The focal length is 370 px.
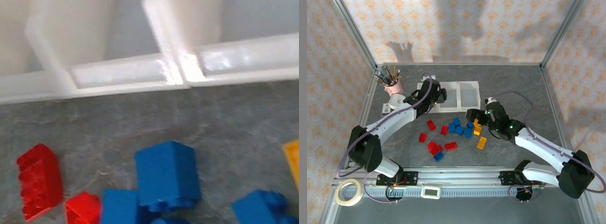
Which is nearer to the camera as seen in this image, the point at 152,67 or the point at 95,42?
the point at 152,67

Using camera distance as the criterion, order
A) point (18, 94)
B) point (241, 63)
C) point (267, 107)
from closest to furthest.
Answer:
1. point (241, 63)
2. point (267, 107)
3. point (18, 94)

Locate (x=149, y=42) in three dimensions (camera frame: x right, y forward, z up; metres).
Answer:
(0.000, 0.326, 0.062)

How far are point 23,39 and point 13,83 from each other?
0.267ft

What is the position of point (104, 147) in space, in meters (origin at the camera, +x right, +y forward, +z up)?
(-0.039, 0.328, -0.031)

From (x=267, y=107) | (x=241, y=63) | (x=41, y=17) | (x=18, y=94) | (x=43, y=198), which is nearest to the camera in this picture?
(x=241, y=63)

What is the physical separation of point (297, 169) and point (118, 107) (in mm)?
168

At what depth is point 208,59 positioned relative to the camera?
0.24m

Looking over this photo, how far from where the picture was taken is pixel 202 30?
256 millimetres

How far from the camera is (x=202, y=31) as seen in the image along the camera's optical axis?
0.841 ft

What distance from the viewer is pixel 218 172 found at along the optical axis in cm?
25.8

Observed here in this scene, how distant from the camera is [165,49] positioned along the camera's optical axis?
24.6cm

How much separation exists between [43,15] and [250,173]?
0.20m

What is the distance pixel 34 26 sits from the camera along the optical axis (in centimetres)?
29.7

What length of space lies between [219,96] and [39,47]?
0.15m

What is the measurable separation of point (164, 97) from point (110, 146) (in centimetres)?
6.5

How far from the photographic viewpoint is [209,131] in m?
0.27

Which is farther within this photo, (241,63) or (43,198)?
(43,198)

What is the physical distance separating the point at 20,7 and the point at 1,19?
0.03 metres

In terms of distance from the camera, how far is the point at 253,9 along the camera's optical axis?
0.27m

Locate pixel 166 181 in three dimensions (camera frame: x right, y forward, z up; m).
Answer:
(0.011, 0.245, -0.046)

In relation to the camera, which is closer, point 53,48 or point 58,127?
point 53,48

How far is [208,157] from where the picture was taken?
10.46 inches
